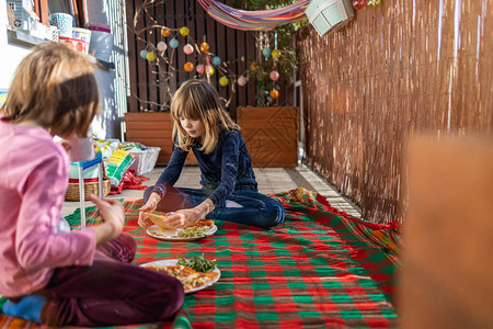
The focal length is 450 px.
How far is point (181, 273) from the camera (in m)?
1.61
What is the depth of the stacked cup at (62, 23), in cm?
364.5
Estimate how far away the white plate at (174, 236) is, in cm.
212.1
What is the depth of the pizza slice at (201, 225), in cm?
223.8
